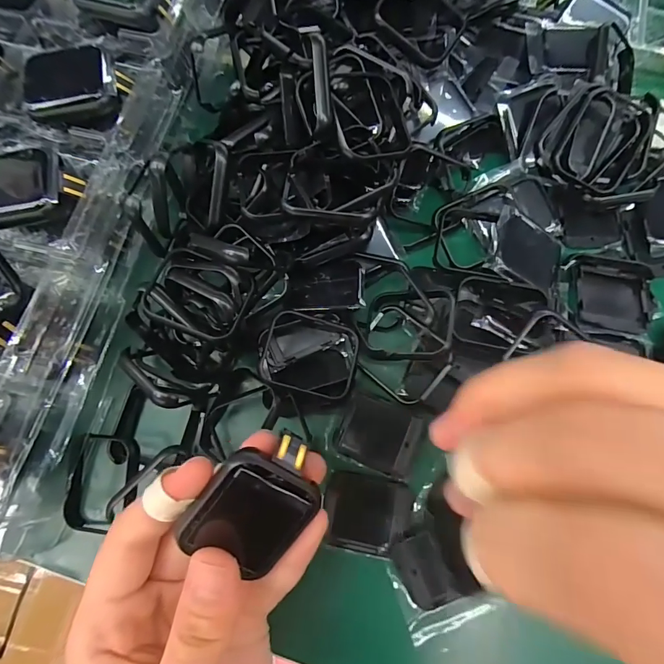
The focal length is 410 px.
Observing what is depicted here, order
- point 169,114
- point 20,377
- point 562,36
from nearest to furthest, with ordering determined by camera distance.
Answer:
point 20,377, point 169,114, point 562,36

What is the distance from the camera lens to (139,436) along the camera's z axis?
0.676 feet

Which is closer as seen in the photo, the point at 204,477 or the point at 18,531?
the point at 204,477

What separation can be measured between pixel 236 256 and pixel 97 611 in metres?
0.134

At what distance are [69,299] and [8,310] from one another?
23 mm

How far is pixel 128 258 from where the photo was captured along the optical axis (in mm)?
206

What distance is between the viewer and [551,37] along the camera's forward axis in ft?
0.771

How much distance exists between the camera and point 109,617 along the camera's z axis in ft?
0.447

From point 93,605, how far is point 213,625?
4.3 centimetres

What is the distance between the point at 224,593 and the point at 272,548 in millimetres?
20

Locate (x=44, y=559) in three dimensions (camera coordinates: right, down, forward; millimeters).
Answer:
(-129, 102, 183)

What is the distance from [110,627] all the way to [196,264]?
13.8 cm

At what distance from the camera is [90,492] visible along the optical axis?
20.3 centimetres

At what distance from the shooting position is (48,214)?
184 mm

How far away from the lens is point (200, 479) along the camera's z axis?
0.132 m

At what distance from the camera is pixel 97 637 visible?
13.4 centimetres

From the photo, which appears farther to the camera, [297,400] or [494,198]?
[494,198]

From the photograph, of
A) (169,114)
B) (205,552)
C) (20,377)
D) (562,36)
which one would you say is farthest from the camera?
(562,36)

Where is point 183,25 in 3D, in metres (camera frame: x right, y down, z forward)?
(-0.078, -0.160, 0.214)

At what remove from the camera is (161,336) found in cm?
21.1

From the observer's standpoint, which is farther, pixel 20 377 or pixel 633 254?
pixel 633 254

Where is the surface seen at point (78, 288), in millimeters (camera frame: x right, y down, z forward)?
(-116, -20, 188)
